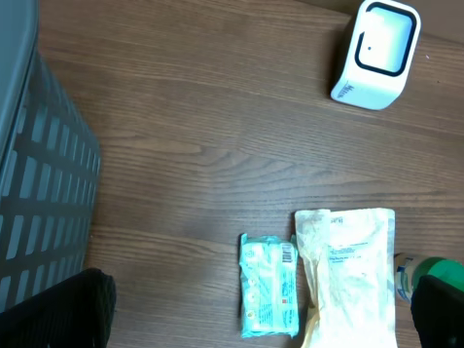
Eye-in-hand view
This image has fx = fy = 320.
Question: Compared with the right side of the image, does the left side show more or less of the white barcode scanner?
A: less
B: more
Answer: A

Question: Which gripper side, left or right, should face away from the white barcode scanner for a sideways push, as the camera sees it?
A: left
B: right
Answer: A

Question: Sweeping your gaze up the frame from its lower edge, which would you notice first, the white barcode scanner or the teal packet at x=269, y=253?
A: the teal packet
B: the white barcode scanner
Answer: A

